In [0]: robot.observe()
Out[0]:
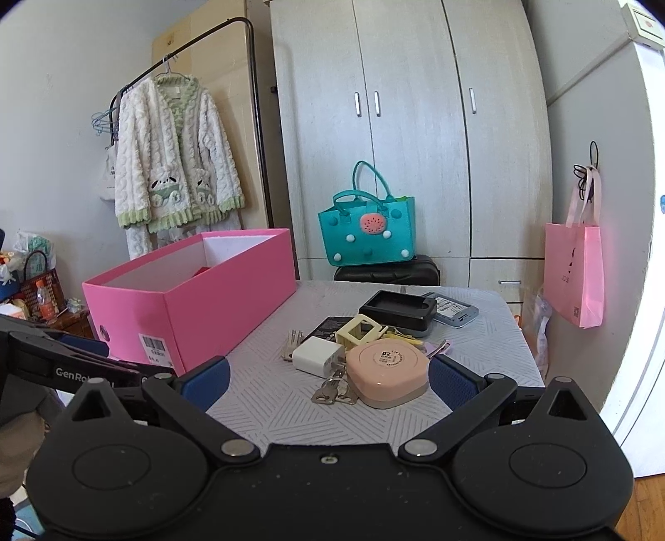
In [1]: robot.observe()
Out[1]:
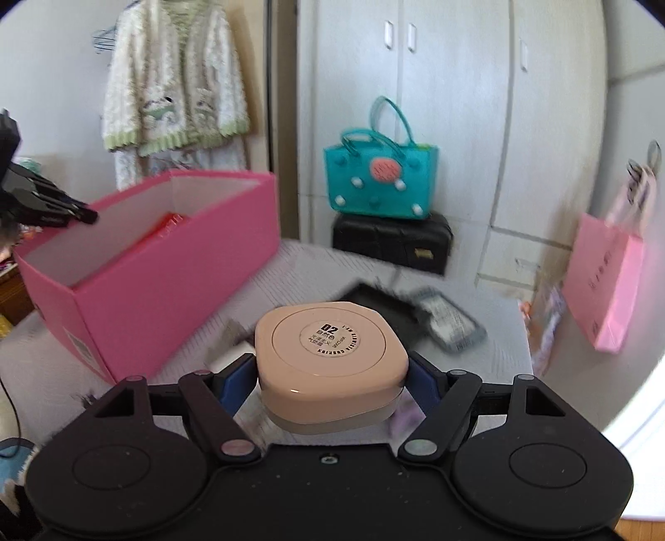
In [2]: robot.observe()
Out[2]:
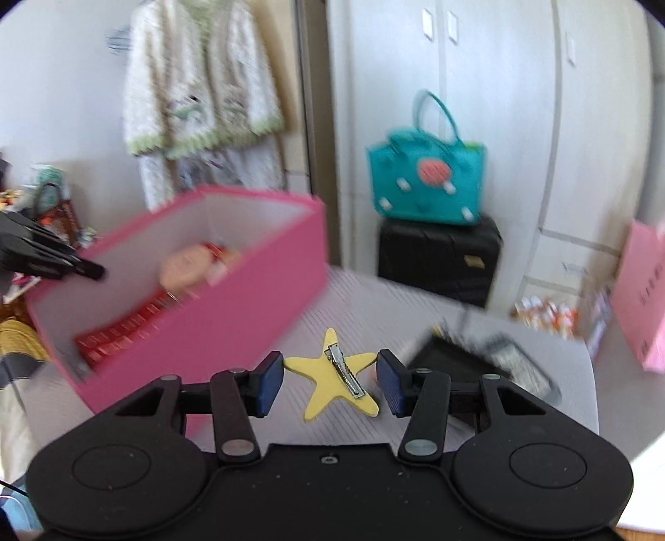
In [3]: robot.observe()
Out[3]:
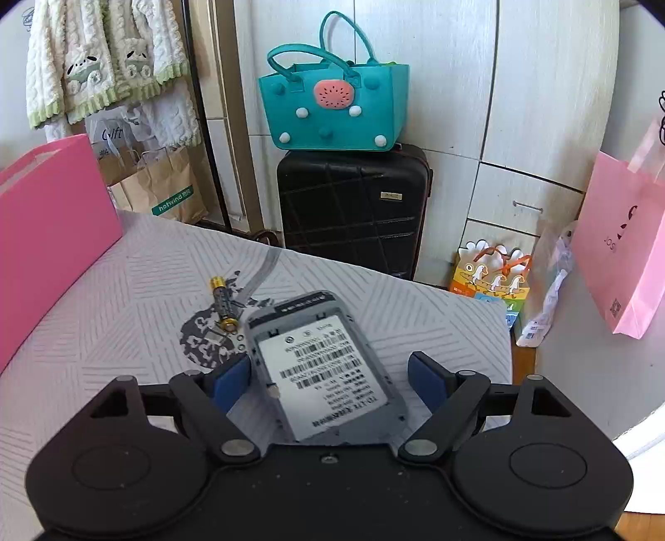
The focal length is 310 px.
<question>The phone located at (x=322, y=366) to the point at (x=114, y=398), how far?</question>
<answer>0.101 m</answer>
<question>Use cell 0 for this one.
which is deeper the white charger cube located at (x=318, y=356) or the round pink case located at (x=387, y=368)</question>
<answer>the white charger cube</answer>
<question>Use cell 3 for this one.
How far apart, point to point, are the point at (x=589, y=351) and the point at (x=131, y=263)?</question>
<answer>0.824 m</answer>
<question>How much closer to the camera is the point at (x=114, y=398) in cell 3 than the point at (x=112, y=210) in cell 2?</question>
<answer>1.152 m</answer>
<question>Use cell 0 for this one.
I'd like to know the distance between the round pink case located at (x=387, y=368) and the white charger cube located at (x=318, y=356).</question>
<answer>0.076 m</answer>
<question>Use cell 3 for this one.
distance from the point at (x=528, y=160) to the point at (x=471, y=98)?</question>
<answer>0.233 m</answer>
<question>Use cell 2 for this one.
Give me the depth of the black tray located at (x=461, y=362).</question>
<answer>0.243 m</answer>
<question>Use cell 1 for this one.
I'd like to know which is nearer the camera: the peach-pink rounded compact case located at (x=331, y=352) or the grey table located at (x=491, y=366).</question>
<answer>the peach-pink rounded compact case</answer>
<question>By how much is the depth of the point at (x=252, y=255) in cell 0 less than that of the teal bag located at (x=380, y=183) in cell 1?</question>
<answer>0.424 m</answer>
